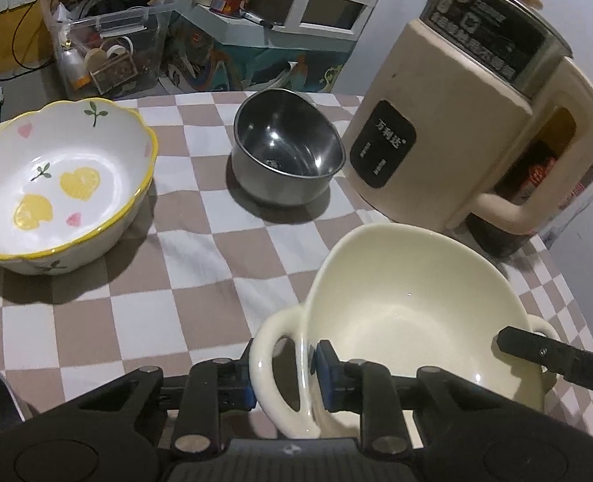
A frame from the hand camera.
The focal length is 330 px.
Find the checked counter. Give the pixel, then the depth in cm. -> (122, 300), 16.8 cm
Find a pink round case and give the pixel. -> I can't find the pink round case in this picture.
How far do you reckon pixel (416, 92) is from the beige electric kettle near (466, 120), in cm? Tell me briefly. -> Somewhere around 4.0 cm.
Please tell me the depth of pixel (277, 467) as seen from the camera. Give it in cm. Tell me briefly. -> Looks like 5.1 cm.
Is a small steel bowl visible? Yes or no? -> Yes.
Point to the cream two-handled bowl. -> (418, 300)
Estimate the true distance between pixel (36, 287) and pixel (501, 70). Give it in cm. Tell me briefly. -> Close to 31.8 cm.
